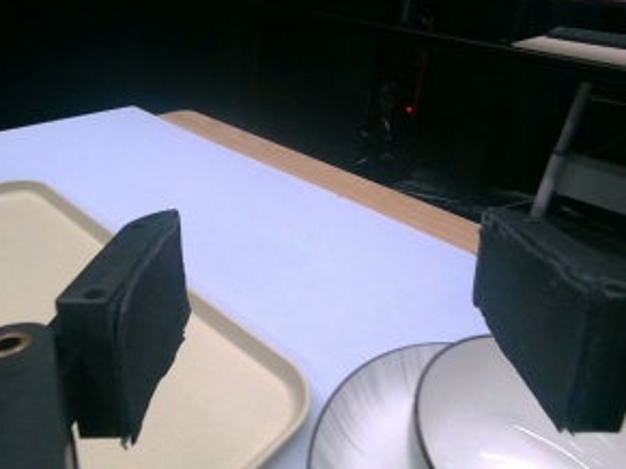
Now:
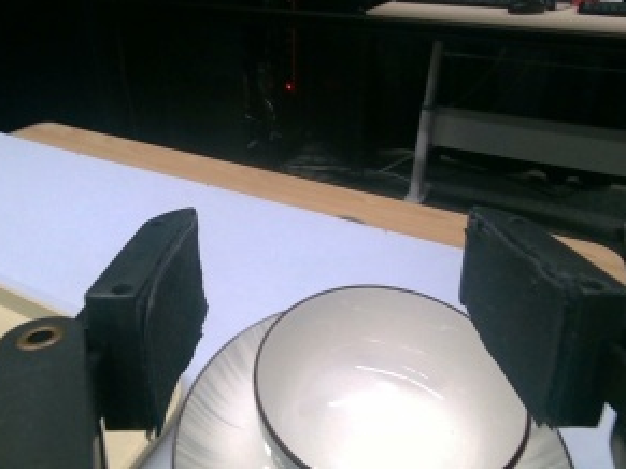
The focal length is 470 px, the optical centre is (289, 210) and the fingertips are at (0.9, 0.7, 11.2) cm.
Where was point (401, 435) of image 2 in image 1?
out of view
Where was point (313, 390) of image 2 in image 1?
[464, 435]
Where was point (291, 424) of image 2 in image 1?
[441, 461]
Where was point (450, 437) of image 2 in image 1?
out of view
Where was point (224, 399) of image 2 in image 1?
[355, 421]
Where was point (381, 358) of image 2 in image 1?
[531, 421]
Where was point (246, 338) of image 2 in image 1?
[383, 363]
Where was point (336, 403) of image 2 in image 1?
[490, 455]
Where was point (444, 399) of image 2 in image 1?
out of view
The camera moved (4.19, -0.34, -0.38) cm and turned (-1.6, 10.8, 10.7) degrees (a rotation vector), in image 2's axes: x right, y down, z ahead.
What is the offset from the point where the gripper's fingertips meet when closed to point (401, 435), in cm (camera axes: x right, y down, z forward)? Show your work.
Match in image 1: out of view, so can't triangulate
Estimated depth ≈ 23.7 cm
Right of the camera ≈ 5.7 cm
Down from the camera ≈ 11.5 cm
Offset = (right, down, depth) − fingertips = (5.7, 11.5, 23.7) − (0.9, 0.7, 11.2) = (4.8, 10.8, 12.5) cm
Between the fingers? no
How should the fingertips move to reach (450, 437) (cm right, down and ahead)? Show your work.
Match in image 1: out of view, so can't triangulate
Estimated depth ≈ 23.0 cm
Right of the camera ≈ 8.0 cm
Down from the camera ≈ 11.2 cm
Offset = (right, down, depth) − fingertips = (8.0, 11.2, 23.0) − (0.9, 0.7, 11.2) = (7.1, 10.5, 11.8) cm
Between the fingers? no
